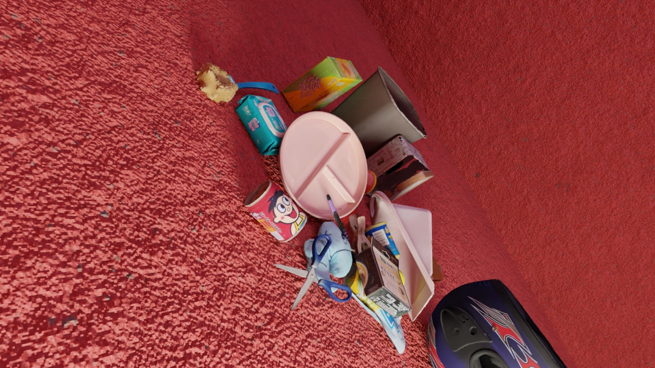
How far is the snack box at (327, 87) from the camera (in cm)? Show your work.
Endpoints: (289, 106), (352, 63)
Physical size ≈ 20.6 cm
Size in the image = √((352 - 289)² + (106 - 63)²) = 76 px
Focal length ≈ 470 px
Depth = focal length × physical size / size in the image = 470 × 20.6 / 76 = 127.4 cm
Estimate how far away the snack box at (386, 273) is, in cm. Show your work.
Endpoints: (374, 239), (395, 317)
Physical size ≈ 16.5 cm
Size in the image = √((395 - 374)² + (317 - 239)²) = 81 px
Depth = focal length × physical size / size in the image = 470 × 16.5 / 81 = 95.7 cm
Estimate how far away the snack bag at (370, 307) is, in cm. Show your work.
Endpoints: (345, 277), (404, 350)
Physical size ≈ 19.3 cm
Size in the image = √((404 - 345)² + (350 - 277)²) = 94 px
Depth = focal length × physical size / size in the image = 470 × 19.3 / 94 = 96.5 cm
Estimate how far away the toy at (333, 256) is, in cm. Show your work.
Endpoints: (328, 221), (328, 279)
Physical size ≈ 11.3 cm
Size in the image = 279 - 221 = 58 px
Depth = focal length × physical size / size in the image = 470 × 11.3 / 58 = 91.6 cm
